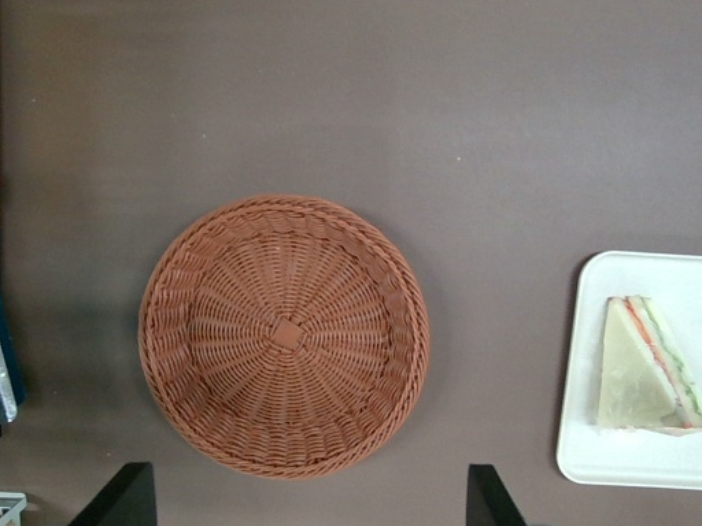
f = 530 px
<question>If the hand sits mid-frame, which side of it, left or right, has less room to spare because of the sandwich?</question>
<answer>right</answer>
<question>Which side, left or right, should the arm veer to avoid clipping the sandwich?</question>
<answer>left</answer>
